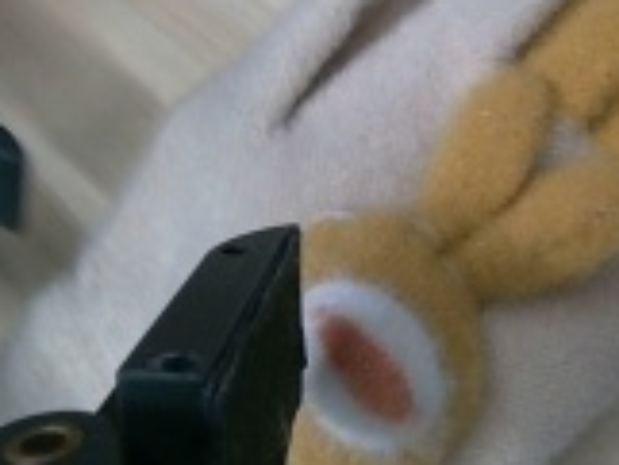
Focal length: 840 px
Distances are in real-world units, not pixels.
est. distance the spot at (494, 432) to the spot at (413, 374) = 2.6 centimeters
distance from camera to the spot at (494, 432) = 12.0 centimeters
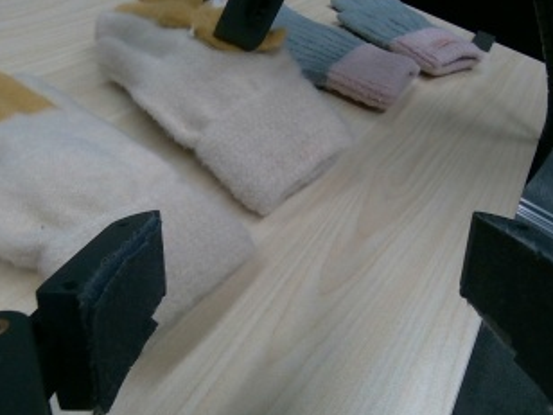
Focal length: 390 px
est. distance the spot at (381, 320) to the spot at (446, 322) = 3.1 centimeters
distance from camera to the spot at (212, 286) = 15.4 centimeters
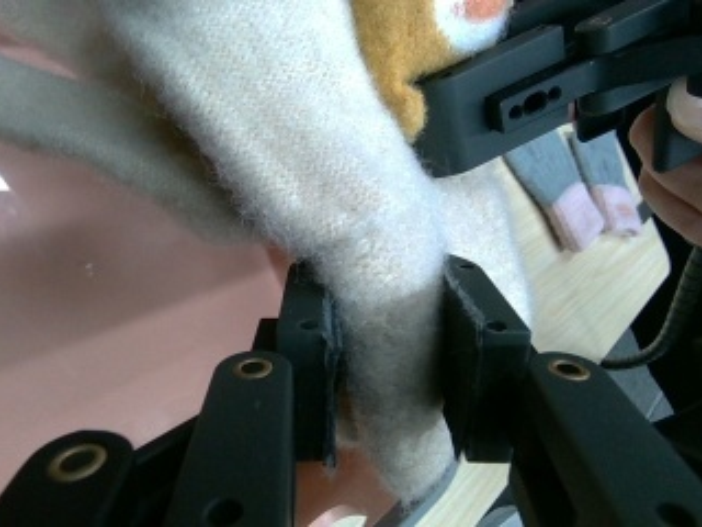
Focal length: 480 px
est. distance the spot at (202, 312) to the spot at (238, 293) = 2.1 centimeters
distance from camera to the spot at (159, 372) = 21.0 centimeters
